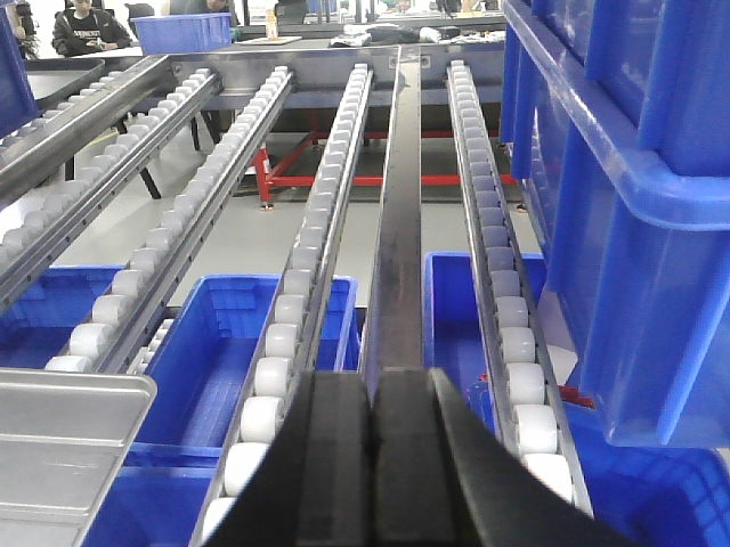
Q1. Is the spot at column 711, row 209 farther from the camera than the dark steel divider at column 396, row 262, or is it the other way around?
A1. dark steel divider at column 396, row 262

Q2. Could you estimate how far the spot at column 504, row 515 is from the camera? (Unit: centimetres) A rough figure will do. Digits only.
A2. 7

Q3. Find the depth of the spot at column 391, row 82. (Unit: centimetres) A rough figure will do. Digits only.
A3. 109

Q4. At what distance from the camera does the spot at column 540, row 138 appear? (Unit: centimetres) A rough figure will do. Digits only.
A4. 50

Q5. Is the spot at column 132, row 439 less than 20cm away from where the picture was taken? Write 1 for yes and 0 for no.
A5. 0

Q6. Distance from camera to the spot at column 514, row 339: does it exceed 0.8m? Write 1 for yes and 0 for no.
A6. 0

